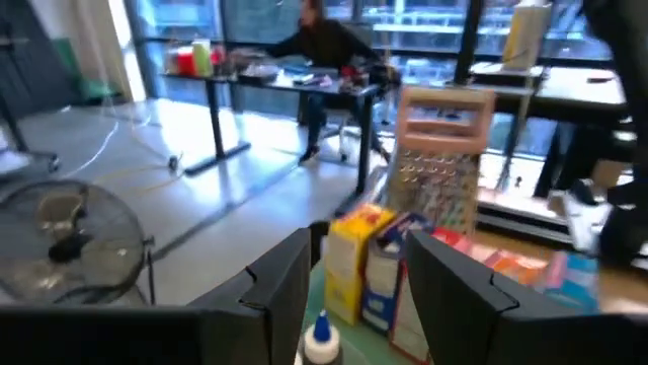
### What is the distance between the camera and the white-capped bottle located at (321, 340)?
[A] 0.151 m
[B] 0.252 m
B

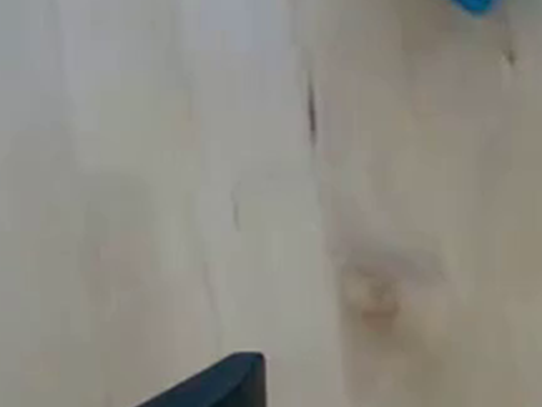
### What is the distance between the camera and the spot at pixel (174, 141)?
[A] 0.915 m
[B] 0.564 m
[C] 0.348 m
C

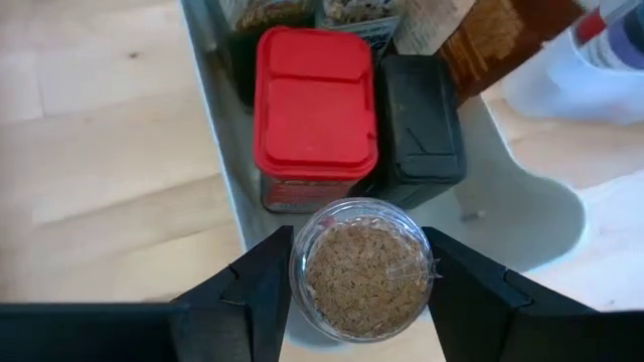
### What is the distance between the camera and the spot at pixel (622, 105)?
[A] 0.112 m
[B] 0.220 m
B

